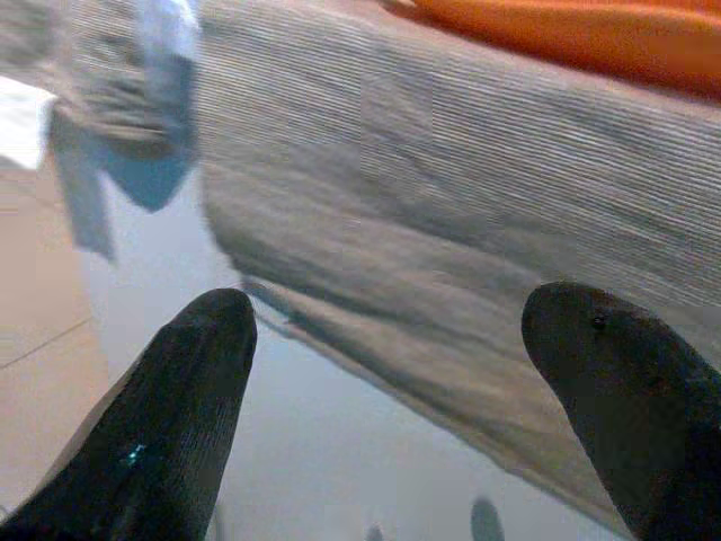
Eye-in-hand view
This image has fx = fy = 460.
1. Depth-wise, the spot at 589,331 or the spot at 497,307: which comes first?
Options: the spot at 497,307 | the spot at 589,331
the spot at 589,331
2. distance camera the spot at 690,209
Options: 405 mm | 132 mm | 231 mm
132 mm
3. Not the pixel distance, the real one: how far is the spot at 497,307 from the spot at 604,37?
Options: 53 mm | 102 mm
102 mm
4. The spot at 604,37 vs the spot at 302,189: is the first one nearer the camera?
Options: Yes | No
Yes
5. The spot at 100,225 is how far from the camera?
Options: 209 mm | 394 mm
394 mm
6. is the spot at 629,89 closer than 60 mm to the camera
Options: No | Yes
No
